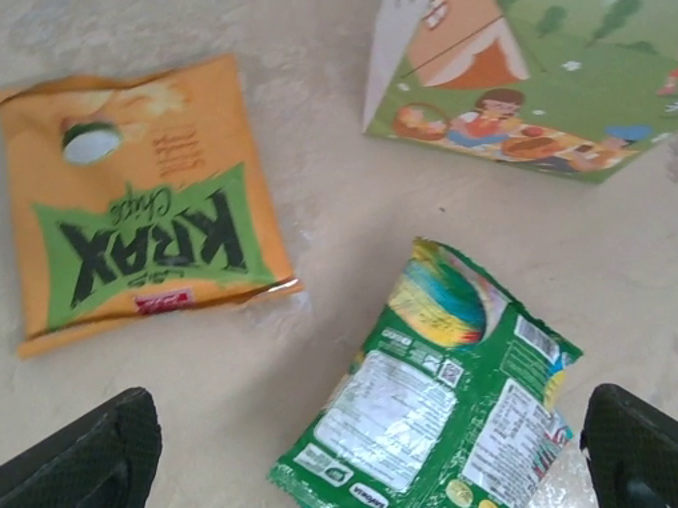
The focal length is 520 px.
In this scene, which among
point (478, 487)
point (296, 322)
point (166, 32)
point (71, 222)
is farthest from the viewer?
point (166, 32)

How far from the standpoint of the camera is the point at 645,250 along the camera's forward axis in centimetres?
41.9

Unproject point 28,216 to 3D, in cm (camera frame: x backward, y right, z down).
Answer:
(-30.7, -18.0, -2.2)

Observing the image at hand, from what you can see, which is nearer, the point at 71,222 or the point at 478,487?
the point at 478,487

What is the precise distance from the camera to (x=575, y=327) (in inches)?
15.16

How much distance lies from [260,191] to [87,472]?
0.868ft

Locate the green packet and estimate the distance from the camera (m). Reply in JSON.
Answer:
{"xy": [430, 402], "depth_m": 0.278}

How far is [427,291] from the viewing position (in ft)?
0.98

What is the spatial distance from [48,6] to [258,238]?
0.24m

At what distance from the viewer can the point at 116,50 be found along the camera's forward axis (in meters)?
0.38

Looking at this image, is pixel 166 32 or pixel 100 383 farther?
pixel 166 32

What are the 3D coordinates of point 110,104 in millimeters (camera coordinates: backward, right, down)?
(-314, -137, -90)

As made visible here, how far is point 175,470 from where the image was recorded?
1.005ft

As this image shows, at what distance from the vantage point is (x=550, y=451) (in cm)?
33.0

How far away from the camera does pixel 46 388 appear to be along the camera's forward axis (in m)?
0.31

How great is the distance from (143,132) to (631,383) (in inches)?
15.05

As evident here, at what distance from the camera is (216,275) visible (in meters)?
0.31

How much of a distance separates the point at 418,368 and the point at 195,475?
144 millimetres
